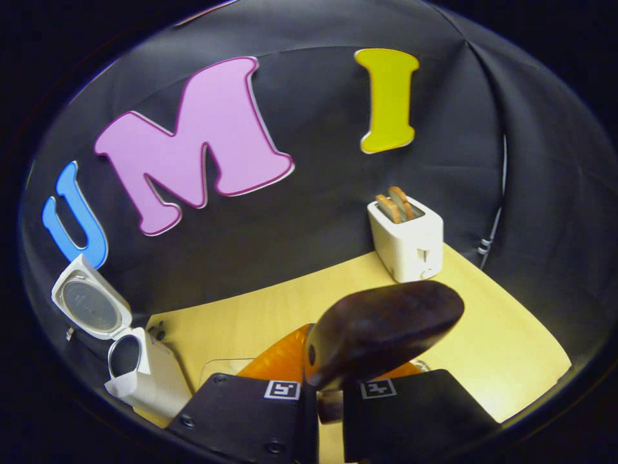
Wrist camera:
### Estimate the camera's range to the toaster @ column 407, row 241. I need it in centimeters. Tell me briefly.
Its depth is about 38.5 cm.

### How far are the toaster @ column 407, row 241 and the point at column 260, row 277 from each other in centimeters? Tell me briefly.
That's roughly 39.9 cm.

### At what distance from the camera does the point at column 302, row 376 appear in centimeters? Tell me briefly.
It's about 7.4 cm away.

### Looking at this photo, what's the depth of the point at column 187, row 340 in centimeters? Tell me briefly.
Somewhere near 46.1 cm.

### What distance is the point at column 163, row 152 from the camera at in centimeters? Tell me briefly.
28.0 cm or so.

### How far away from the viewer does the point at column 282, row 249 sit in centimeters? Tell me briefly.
About 51.9 cm.

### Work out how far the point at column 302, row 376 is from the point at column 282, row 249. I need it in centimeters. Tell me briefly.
Looks like 45.0 cm.

